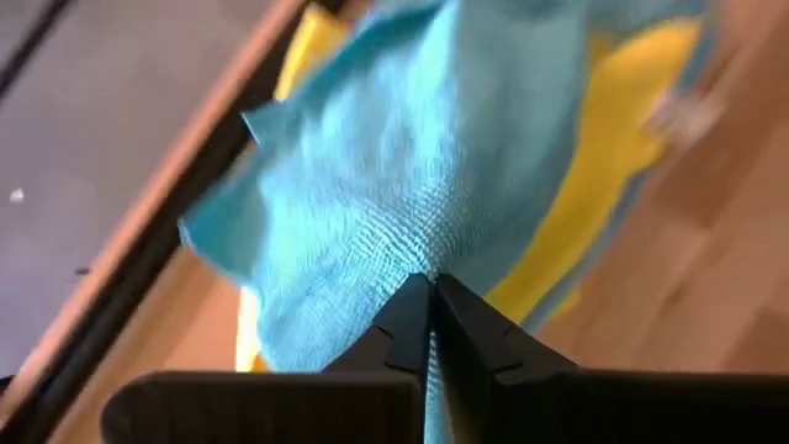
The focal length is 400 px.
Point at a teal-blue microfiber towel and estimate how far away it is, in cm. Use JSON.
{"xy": [354, 230], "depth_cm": 13.6}
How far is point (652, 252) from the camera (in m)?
0.24
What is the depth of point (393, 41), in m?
0.19
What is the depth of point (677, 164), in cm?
24.0
